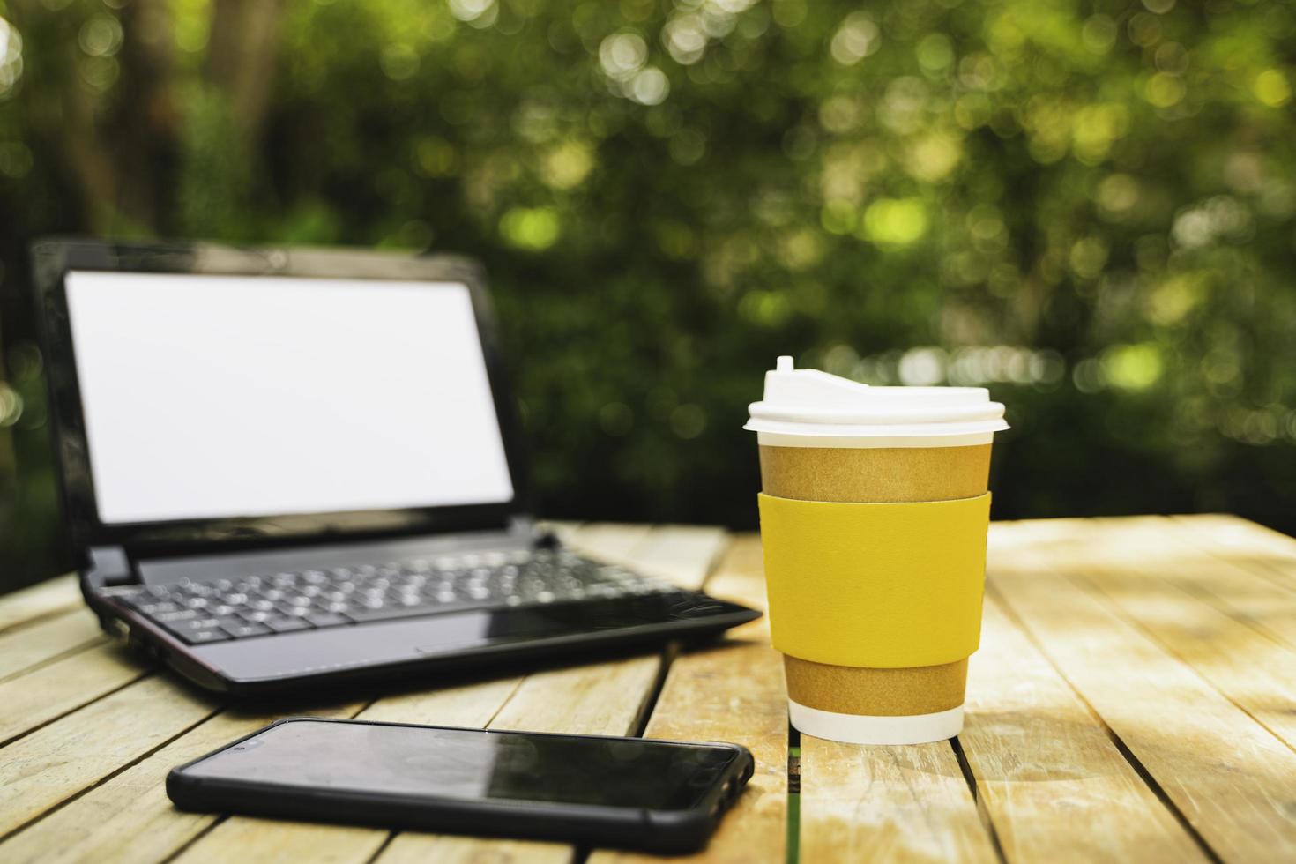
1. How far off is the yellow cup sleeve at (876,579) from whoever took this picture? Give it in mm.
566 mm
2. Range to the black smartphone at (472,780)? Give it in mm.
511 mm
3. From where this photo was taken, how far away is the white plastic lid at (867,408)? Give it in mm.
563 mm
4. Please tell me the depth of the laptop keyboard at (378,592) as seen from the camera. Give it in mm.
725 mm
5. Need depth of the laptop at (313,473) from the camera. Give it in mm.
862 mm
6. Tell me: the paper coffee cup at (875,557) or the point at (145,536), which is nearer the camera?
The paper coffee cup at (875,557)
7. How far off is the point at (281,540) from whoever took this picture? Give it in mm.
822 mm
